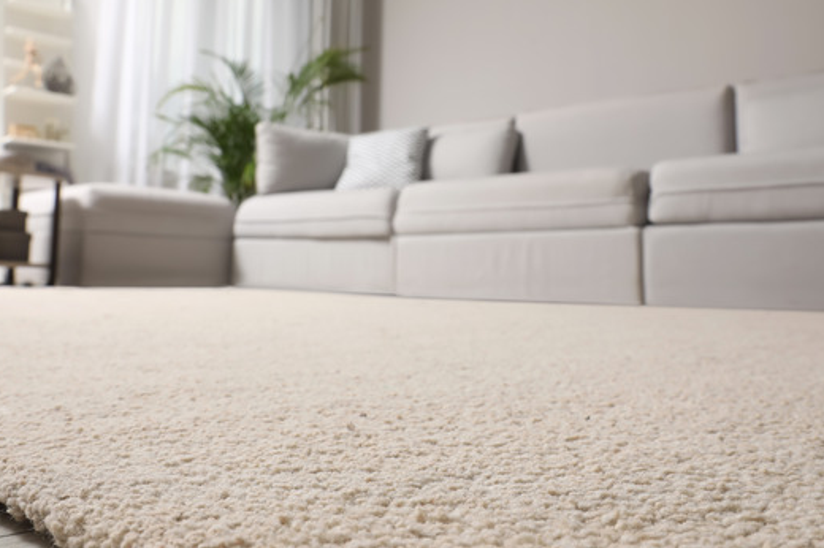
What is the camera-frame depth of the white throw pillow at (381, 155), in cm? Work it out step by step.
Opposite edges: (336, 188), (427, 130)
Real size parallel to the image plane ≈ 47.3 cm
Size in the image = sqrt((427 - 336)^2 + (188 - 130)^2) = 108 px
Focal length ≈ 710 px
Depth = focal length * real size / size in the image = 710 * 47.3 / 108 = 311.0 cm
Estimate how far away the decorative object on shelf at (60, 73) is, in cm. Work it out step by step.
Opposite edges: (58, 55), (58, 93)
Real size parallel to the image plane ≈ 19.1 cm
Size in the image = 93 - 55 = 38 px
Depth = focal length * real size / size in the image = 710 * 19.1 / 38 = 356.9 cm
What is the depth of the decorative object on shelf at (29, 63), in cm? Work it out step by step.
Opposite edges: (29, 37), (29, 86)
Real size parallel to the image plane ≈ 24.4 cm
Size in the image = 86 - 37 = 49 px
Depth = focal length * real size / size in the image = 710 * 24.4 / 49 = 353.6 cm
